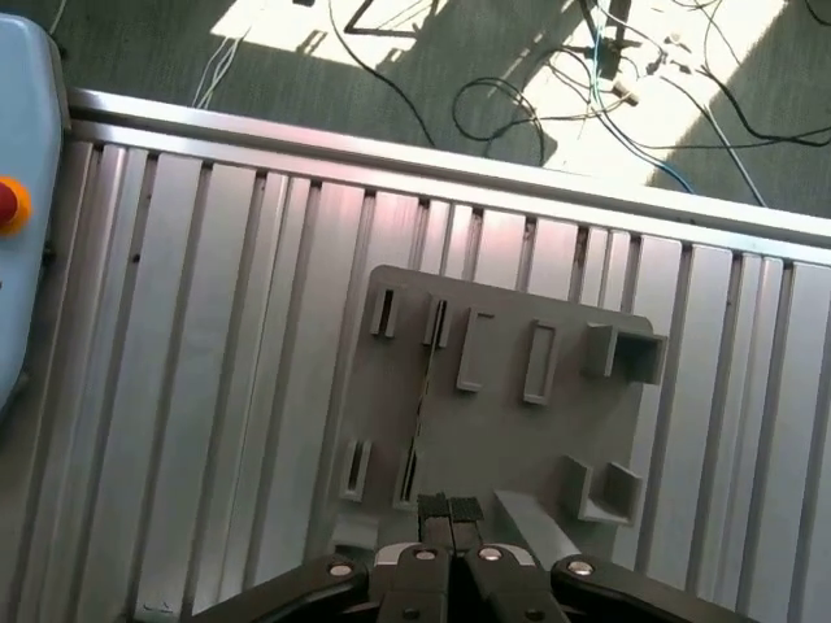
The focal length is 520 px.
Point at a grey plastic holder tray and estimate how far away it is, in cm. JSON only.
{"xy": [533, 401], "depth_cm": 35.3}
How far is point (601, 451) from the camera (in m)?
0.365
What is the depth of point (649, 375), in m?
0.338
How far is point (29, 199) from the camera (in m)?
0.325
